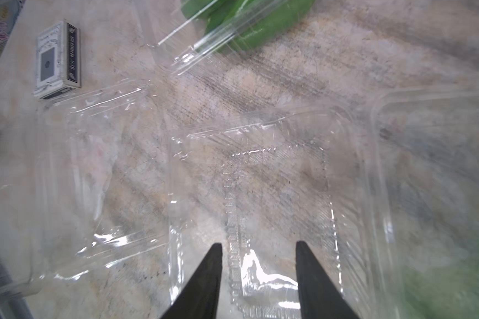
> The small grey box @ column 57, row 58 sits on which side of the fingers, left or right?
left
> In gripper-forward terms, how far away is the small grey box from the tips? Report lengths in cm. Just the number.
21.6
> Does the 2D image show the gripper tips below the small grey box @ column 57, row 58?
yes
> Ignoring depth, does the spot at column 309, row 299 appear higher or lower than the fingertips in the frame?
lower
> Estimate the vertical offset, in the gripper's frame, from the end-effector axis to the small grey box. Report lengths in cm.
7.9 up
